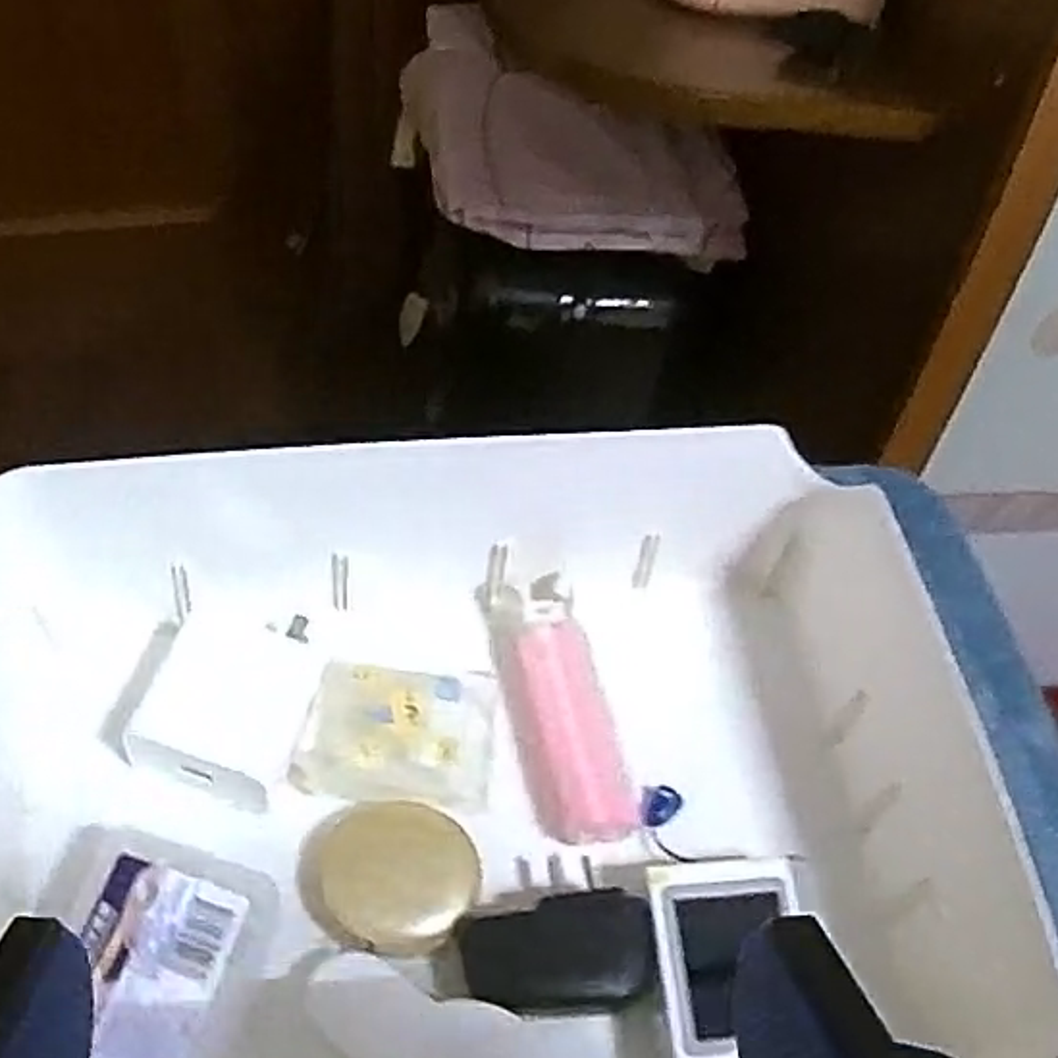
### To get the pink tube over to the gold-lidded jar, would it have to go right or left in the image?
Left.

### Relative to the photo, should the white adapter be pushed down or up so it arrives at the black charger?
Down.

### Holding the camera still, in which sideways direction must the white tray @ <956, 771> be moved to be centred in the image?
Left.

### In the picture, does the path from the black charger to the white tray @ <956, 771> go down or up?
Up.

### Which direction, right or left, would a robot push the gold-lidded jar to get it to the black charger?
Right.

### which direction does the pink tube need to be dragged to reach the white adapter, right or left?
Left.

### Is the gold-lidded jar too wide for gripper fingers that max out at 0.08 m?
No.

